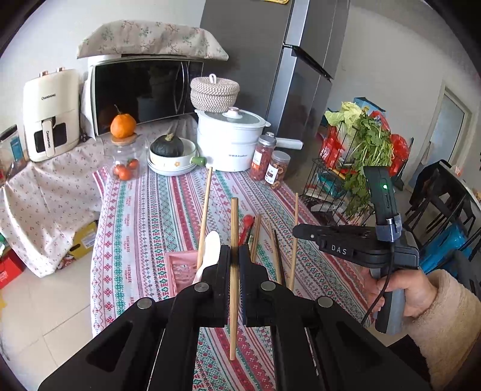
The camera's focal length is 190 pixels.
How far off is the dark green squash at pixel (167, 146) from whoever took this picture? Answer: The dark green squash at pixel (167, 146) sits about 0.514m away.
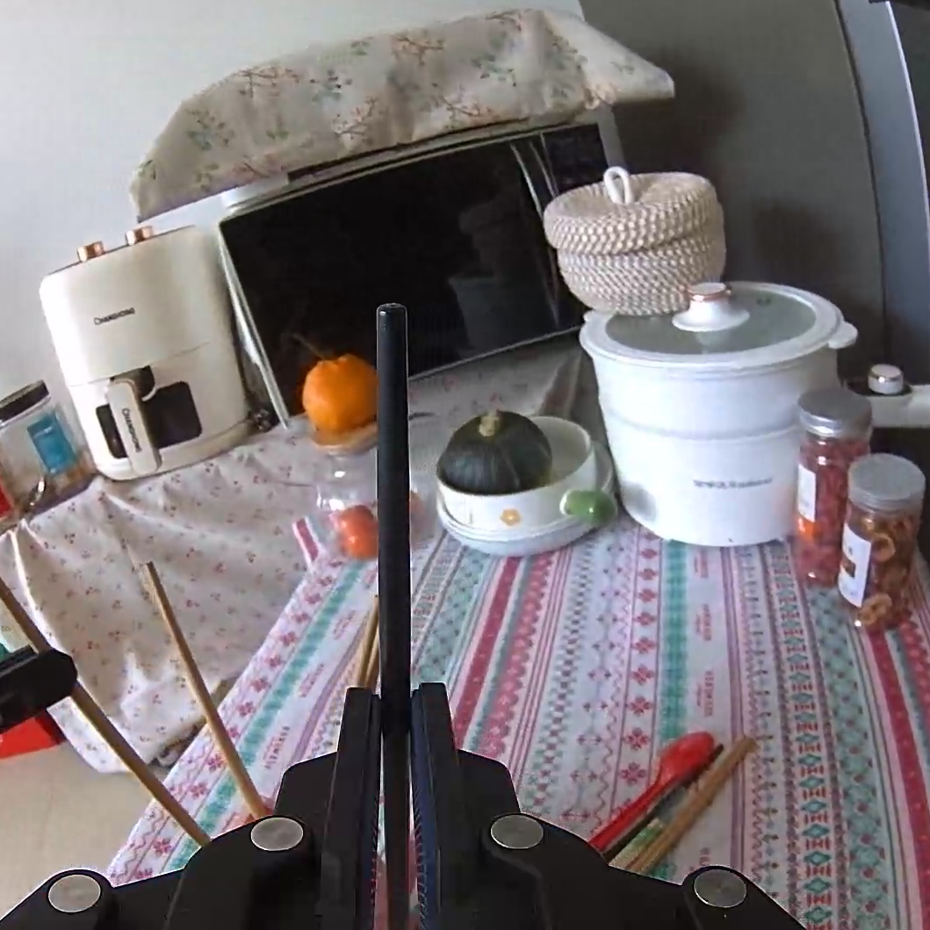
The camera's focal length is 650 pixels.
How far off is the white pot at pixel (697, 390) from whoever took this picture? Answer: The white pot at pixel (697, 390) sits about 0.438m away.
